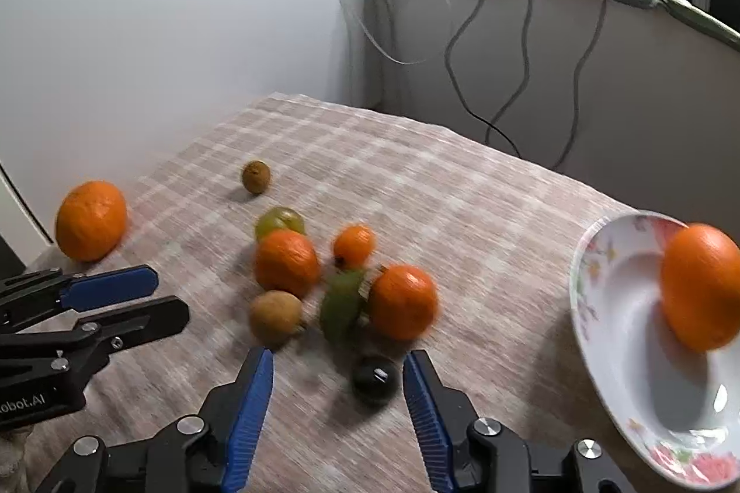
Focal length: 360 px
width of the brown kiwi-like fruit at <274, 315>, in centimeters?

2.8 cm

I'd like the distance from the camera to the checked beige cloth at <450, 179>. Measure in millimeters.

267 mm

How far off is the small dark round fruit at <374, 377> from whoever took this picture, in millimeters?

153 mm

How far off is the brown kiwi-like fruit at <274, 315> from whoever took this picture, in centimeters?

18.0 cm

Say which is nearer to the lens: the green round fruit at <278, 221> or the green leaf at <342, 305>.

the green leaf

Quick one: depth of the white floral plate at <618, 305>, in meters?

0.161 m

